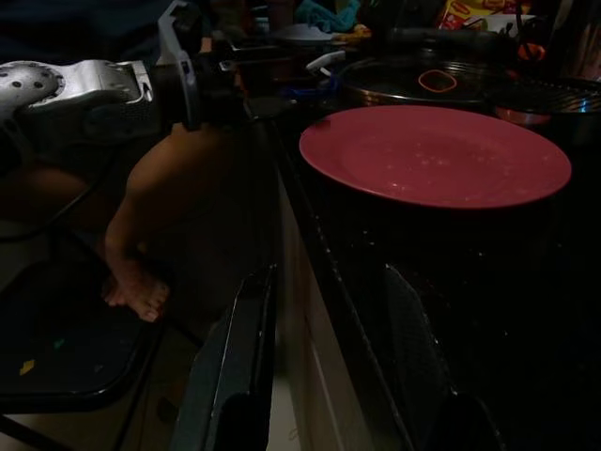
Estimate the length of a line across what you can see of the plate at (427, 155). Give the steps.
Physical span ≈ 20.1 cm
Opposite edges: (299, 144), (570, 169)
Span in the image = √((570 − 299)² + (169 − 144)²) = 272 px
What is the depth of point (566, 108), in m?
0.36
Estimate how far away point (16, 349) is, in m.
0.69
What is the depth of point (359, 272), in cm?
20.6
